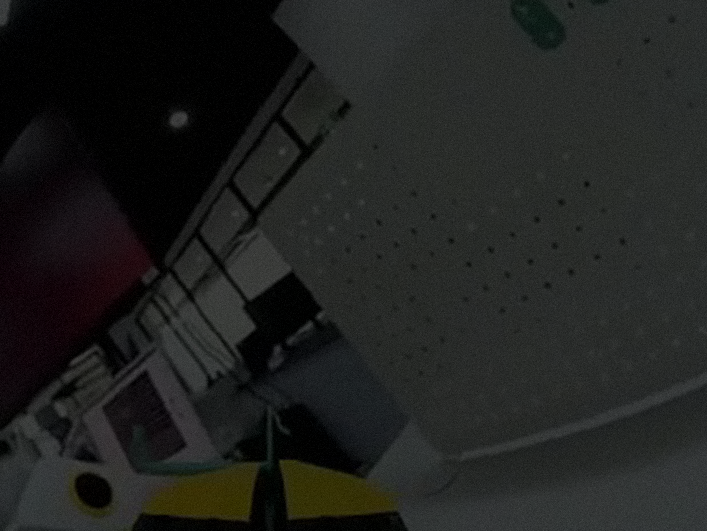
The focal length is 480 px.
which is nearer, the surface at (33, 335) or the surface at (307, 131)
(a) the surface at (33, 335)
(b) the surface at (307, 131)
a
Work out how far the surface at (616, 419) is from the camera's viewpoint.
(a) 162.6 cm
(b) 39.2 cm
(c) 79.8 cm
b
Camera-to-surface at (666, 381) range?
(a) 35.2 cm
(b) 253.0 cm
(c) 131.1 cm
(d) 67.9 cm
a
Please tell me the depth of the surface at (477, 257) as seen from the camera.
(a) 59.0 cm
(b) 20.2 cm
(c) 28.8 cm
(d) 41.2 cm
d
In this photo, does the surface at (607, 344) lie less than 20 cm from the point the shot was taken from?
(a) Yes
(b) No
b
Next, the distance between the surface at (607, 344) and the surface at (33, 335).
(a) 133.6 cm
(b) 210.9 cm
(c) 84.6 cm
c
